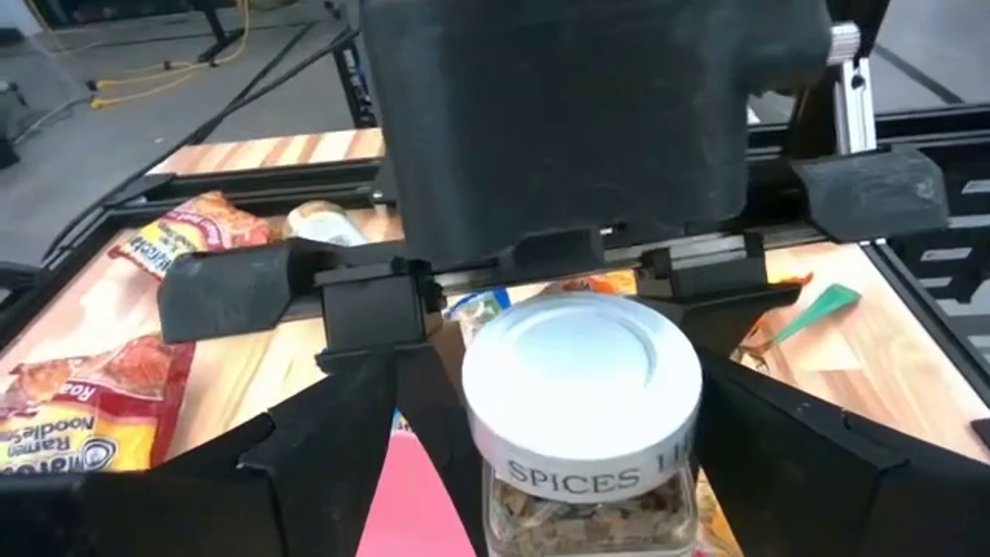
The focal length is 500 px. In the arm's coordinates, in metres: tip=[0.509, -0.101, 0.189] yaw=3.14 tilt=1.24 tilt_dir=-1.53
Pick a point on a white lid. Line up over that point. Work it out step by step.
White lid: at (580, 369)
Spot straight below the gripper: (544, 370)
Offset right in the image: about 0.006 m
Offset up in the image: about -0.012 m
Image right, in the arm's axes = (cos(yaw), sin(yaw)) = (cos(3.14), sin(3.14)) = (-1.000, 0.002)
Image up, in the arm's axes = (-sin(yaw), cos(yaw)) = (-0.002, -1.000)
Move = offset right * image right + offset up * image up = 0.006 * (-1.000, 0.002) + (-0.012) * (-0.002, -1.000) = (-0.006, 0.012) m
Goal = tip + move = (0.509, -0.101) + (-0.006, 0.012) = (0.503, -0.089) m
Length of the move = sqrt((-0.006)^2 + 0.012^2) = 0.013 m
Already lined up (within 0.02 m)? 0.013 < 0.02, so yes
